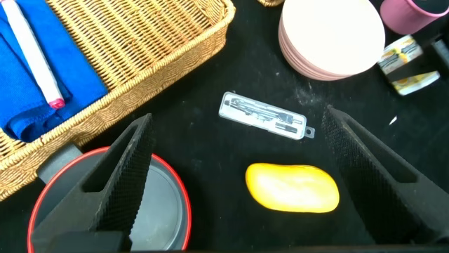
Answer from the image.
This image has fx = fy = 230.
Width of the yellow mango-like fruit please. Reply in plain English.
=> Best guess: 5.4 centimetres.
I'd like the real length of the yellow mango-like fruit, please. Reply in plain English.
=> I'd guess 11.1 centimetres.
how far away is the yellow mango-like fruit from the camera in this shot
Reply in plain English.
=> Roughly 26.7 centimetres.
